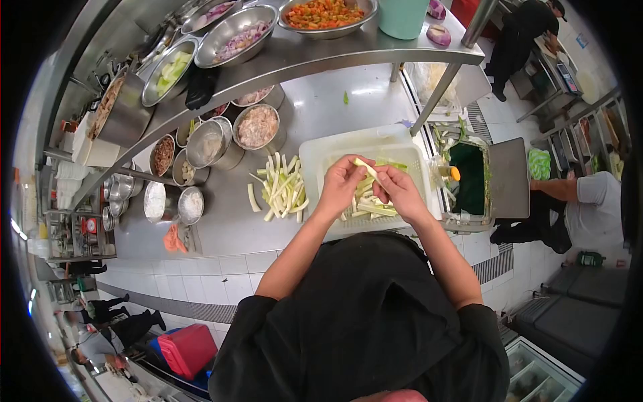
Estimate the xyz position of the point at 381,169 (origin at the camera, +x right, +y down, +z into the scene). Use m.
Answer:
(0.116, -0.065, 0.403)

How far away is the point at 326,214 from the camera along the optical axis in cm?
40.0

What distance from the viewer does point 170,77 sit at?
23.7cm

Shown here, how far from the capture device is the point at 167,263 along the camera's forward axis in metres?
1.87

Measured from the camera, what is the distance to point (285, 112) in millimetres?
766

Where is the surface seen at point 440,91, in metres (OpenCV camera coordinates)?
(0.284, -0.272, 0.394)

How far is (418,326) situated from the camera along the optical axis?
0.650ft

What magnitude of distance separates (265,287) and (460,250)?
1.62 m

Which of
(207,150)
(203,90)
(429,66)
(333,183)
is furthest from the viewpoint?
(429,66)

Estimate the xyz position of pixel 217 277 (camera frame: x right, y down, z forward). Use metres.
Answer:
(-1.074, 0.762, 1.744)

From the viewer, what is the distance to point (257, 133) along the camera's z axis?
64.7cm

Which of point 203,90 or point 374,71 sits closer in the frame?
point 203,90

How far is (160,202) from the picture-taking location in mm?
706

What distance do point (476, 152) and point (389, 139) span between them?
1.922 ft

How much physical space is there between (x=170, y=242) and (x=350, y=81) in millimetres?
1055

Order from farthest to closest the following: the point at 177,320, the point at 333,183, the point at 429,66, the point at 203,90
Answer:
the point at 177,320 > the point at 429,66 > the point at 333,183 > the point at 203,90

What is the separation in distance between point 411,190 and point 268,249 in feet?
1.82

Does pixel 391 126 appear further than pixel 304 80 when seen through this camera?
No

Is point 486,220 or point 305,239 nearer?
point 305,239

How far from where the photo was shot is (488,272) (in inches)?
57.04

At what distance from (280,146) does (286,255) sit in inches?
18.27

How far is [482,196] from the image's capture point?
804mm

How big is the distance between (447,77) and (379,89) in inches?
16.92
